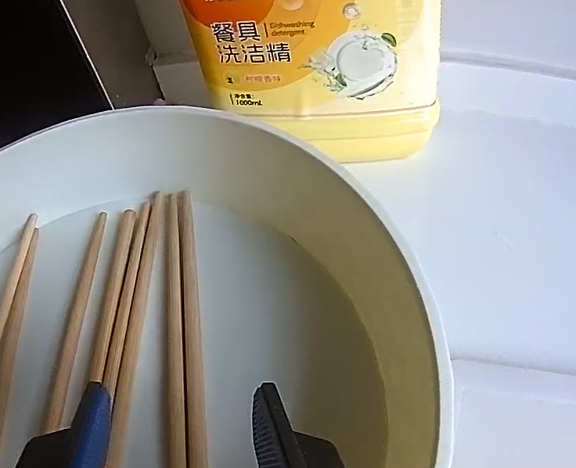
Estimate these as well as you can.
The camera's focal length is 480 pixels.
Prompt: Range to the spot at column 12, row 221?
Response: 25.2cm.

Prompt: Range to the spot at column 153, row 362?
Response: 20.1cm.

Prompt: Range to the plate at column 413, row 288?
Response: 15.2cm.

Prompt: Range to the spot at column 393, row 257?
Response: 16.5cm.

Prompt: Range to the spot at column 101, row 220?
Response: 25.6cm.

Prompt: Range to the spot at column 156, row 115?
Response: 22.8cm.

